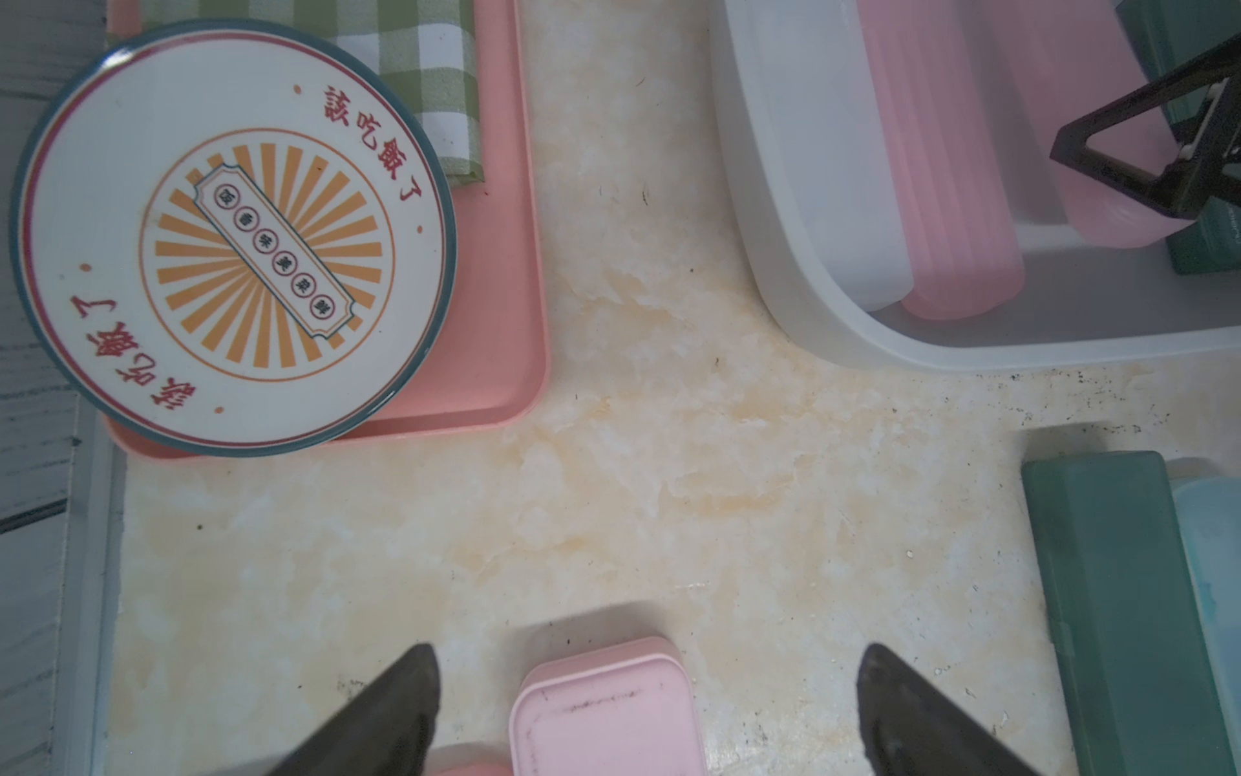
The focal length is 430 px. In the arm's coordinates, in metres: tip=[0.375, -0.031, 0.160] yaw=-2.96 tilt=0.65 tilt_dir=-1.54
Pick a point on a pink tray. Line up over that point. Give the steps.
Pink tray: pixel (496, 268)
Spot straight below the gripper: (604, 553)
Offset right in the picture ≈ -0.065 m
Offset up in the picture ≈ 0.153 m
Picture right, in the arm's axes = (cos(yaw), sin(yaw)) = (cos(-2.96), sin(-2.96)) = (-0.984, -0.181)
Picture up, in the arm's axes = (-sin(yaw), cos(yaw)) = (0.181, -0.984)
Move = offset right · picture right + offset up · picture up = -0.065 · (-0.984, -0.181) + 0.153 · (0.181, -0.984) = (0.092, -0.139) m
New position = tip + move = (0.375, -0.031) + (0.092, -0.139) = (0.467, -0.170) m
Length of the move = √(0.092² + (-0.139)²) = 0.167 m
Lined up before moving (within 0.02 m)? 0.167 ≥ 0.02, so no
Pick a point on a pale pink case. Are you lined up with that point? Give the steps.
Pale pink case: pixel (604, 712)
Spot straight below the gripper: (604, 553)
Offset right in the picture ≈ -0.001 m
Offset up in the picture ≈ -0.065 m
Picture right, in the arm's axes = (cos(yaw), sin(yaw)) = (cos(-2.96), sin(-2.96)) = (-0.984, -0.181)
Picture up, in the arm's axes = (-sin(yaw), cos(yaw)) = (0.181, -0.984)
Move = offset right · picture right + offset up · picture up = -0.001 · (-0.984, -0.181) + (-0.065) · (0.181, -0.984) = (-0.011, 0.064) m
New position = tip + move = (0.375, -0.031) + (-0.011, 0.064) = (0.364, 0.033) m
Length of the move = √((-0.011)² + 0.064²) = 0.065 m
Lined up (within 0.02 m)? 0.065 ≥ 0.02, so no
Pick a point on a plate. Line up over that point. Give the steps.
Plate: pixel (227, 236)
Spot straight below the gripper: (604, 553)
Offset right in the picture ≈ -0.201 m
Offset up in the picture ≈ 0.157 m
Picture right, in the arm's axes = (cos(yaw), sin(yaw)) = (cos(-2.96), sin(-2.96)) = (-0.984, -0.181)
Picture up, in the arm's axes = (-sin(yaw), cos(yaw)) = (0.181, -0.984)
Move = offset right · picture right + offset up · picture up = -0.201 · (-0.984, -0.181) + 0.157 · (0.181, -0.984) = (0.226, -0.118) m
New position = tip + move = (0.375, -0.031) + (0.226, -0.118) = (0.601, -0.149) m
Length of the move = √(0.226² + (-0.118)²) = 0.255 m
Lined up before moving (within 0.02 m)? 0.255 ≥ 0.02, so no
